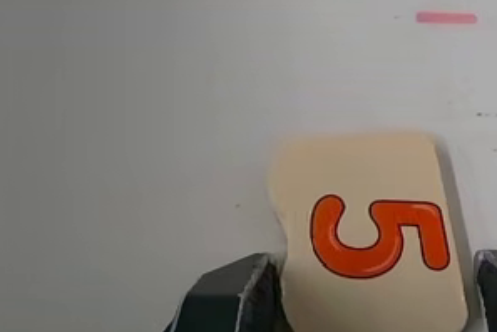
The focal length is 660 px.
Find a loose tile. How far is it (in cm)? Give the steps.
Pixel: (372, 243)
Endpoints: (288, 251), (451, 232)
Size in pixels = √((451 - 288)² + (251 - 232)²) = 164 px
True size ≈ 2.6 cm
Depth = focal length × true size / size in pixels = 660 × 2.6 / 164 = 10.5 cm
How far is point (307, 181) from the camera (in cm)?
10.7
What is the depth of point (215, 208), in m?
0.11
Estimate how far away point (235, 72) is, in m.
0.12
